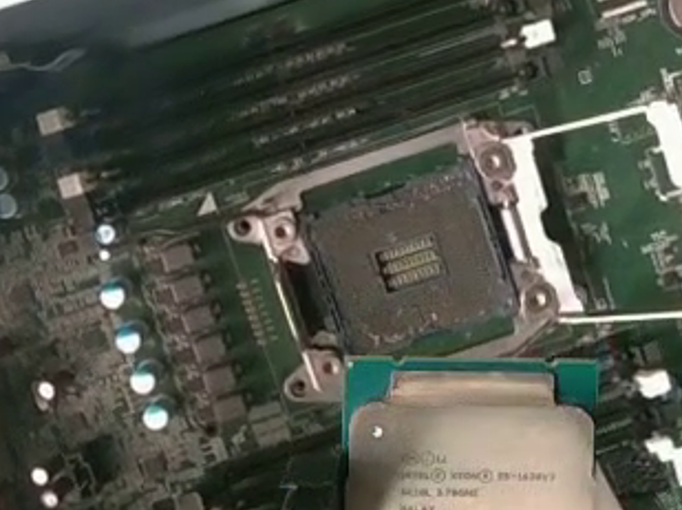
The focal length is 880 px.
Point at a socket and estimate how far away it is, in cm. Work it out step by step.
Position in the image: (400, 259)
Opposite edges: (324, 297), (497, 237)
Span in the image = sqrt((497 - 324)**2 + (297 - 237)**2) = 183 px
Actual span ~ 5.9 cm
Depth = focal length * actual span / span in the image = 880 * 5.9 / 183 = 28.4 cm
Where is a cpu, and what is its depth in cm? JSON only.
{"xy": [469, 508], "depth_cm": 14.7}
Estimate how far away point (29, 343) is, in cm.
28.5
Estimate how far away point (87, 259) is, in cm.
28.4
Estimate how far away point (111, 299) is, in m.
0.28
